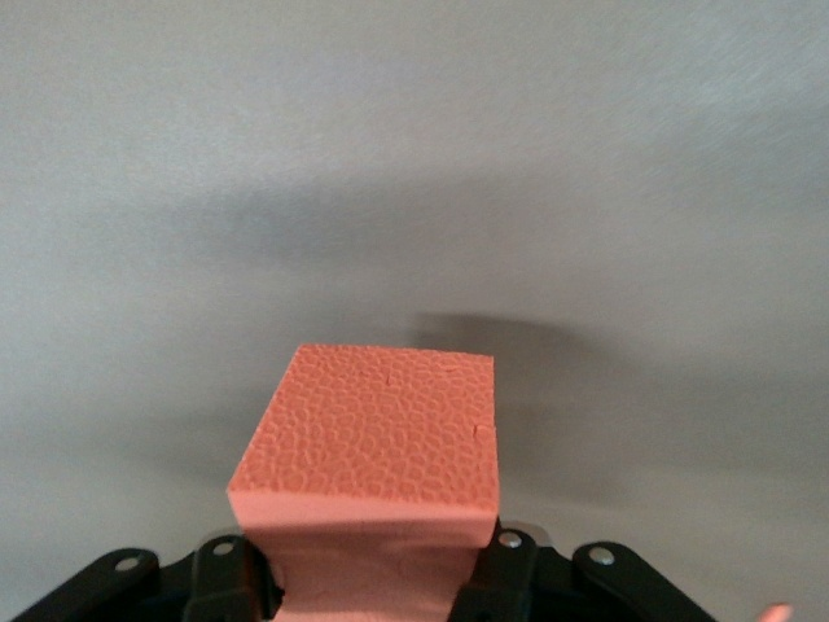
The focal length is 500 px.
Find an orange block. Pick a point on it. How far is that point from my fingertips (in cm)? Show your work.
Where the fingertips would meet: pixel (384, 495), depth: about 16.4 cm
Orange block: pixel (364, 486), depth: about 11.0 cm
Ahead = object depth - fingertip depth = 11.0 - 16.4 = -5.4 cm
Right of the fingertips: about -0.1 cm
Down from the fingertips: about -2.2 cm
Total distance = sqrt(ahead^2 + right^2 + down^2) = sqrt((-5.4)^2 + (-0.1)^2 + (-2.2)^2) = 5.8 cm
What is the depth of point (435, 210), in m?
0.188
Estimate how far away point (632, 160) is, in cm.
16.6
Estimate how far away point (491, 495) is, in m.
0.109
